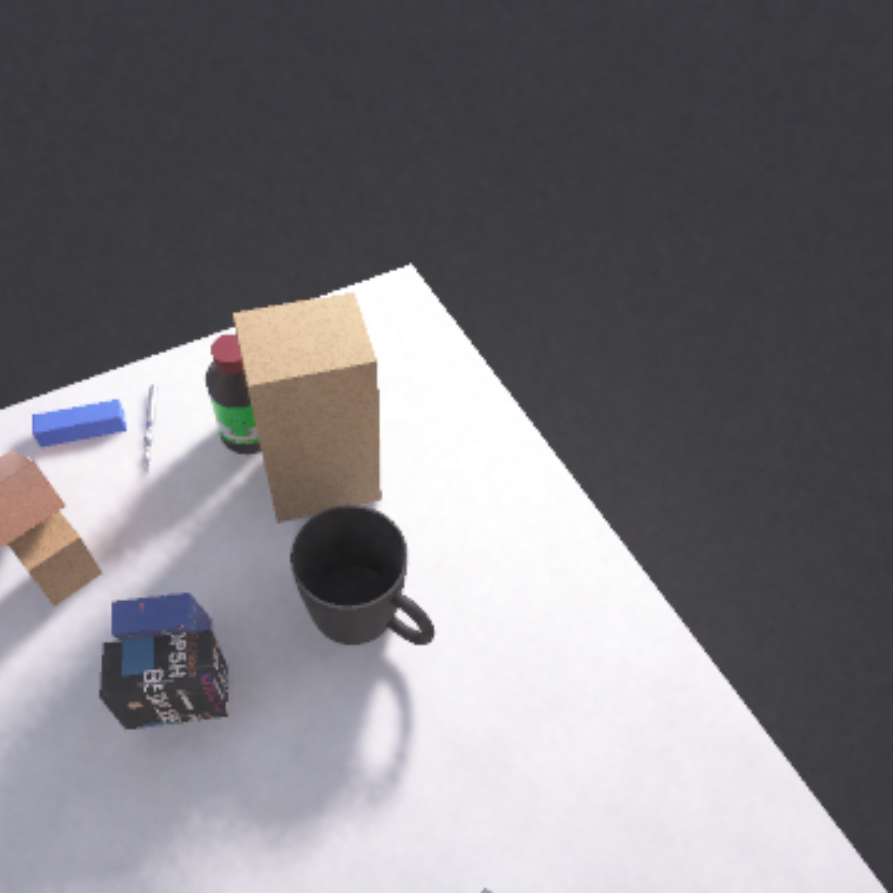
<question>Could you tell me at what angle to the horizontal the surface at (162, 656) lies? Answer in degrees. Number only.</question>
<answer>0</answer>
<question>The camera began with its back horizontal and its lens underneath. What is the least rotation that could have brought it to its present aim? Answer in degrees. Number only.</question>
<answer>36</answer>
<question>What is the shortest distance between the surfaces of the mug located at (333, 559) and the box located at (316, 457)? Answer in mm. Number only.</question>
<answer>44</answer>
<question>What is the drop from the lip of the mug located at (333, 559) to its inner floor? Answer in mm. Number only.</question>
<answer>75</answer>
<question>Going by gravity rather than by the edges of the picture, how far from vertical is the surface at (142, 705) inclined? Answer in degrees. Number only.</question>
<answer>0</answer>
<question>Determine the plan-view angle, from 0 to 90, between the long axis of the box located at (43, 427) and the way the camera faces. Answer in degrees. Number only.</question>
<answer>70</answer>
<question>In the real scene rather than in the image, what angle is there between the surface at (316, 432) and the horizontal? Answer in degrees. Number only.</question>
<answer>90</answer>
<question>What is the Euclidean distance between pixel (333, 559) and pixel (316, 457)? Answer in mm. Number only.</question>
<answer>81</answer>
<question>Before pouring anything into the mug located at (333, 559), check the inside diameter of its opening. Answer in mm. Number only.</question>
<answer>76</answer>
